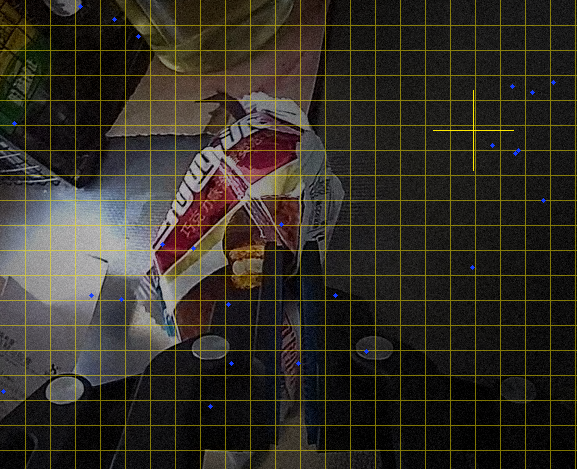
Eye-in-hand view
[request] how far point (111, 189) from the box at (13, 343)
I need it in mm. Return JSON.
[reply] {"estimate_mm": 96}
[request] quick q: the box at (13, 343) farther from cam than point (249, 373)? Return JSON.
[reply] {"estimate": true}
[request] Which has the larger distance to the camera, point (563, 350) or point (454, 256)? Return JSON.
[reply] {"estimate": "point (454, 256)"}
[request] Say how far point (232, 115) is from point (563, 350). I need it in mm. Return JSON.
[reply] {"estimate_mm": 153}
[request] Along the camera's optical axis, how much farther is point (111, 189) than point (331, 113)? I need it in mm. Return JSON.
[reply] {"estimate_mm": 32}
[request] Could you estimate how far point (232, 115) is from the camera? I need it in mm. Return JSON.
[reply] {"estimate_mm": 190}
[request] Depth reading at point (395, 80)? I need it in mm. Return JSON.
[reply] {"estimate_mm": 172}
